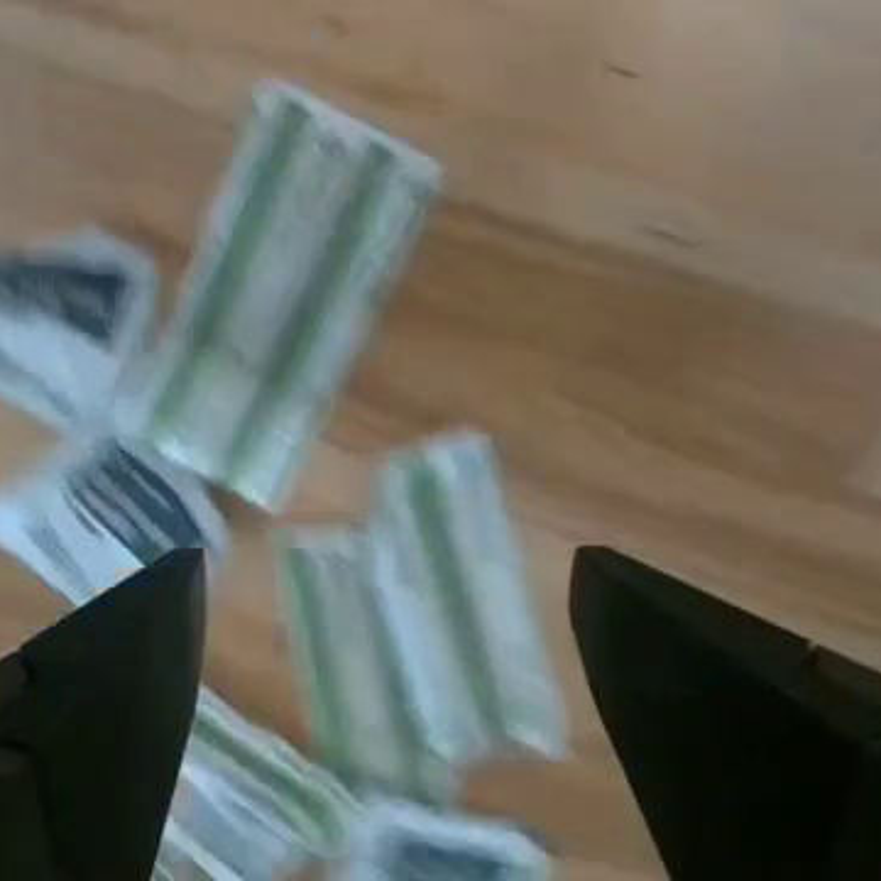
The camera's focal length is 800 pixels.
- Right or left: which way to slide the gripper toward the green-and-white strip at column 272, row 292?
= left
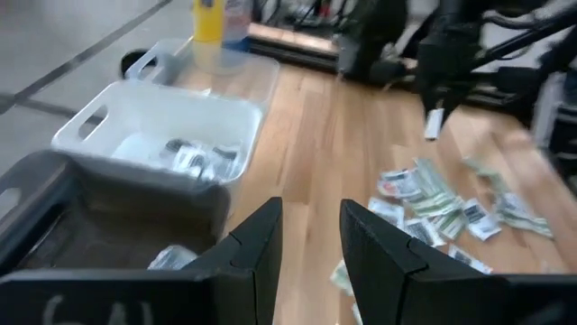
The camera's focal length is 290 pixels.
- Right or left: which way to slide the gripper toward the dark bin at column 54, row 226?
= left
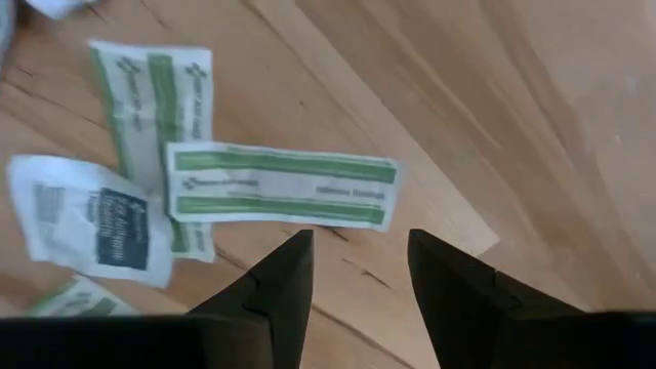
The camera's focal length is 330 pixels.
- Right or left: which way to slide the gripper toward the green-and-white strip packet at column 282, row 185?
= left
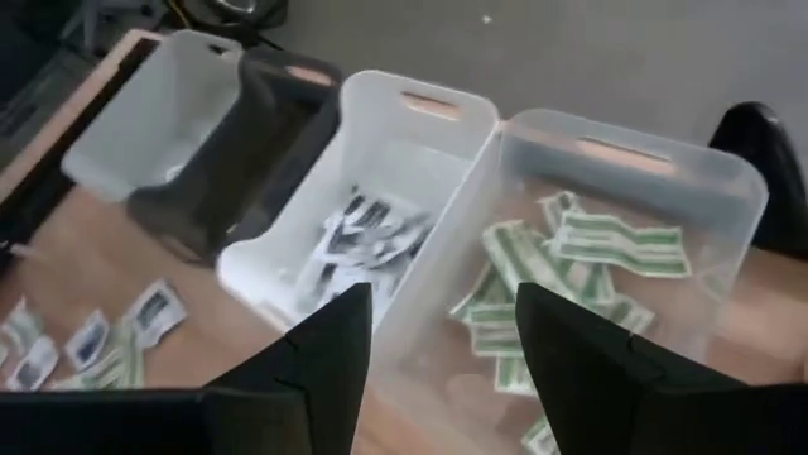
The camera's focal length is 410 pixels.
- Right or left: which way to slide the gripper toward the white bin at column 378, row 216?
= left
